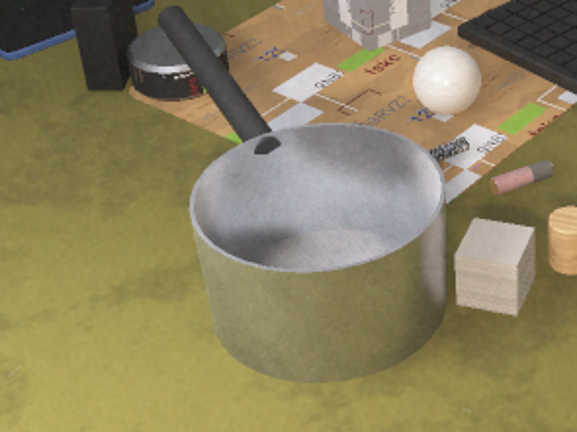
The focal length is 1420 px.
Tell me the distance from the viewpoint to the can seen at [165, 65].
1.219 metres
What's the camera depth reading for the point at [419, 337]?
0.945 metres
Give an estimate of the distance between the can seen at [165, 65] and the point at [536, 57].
0.318 metres
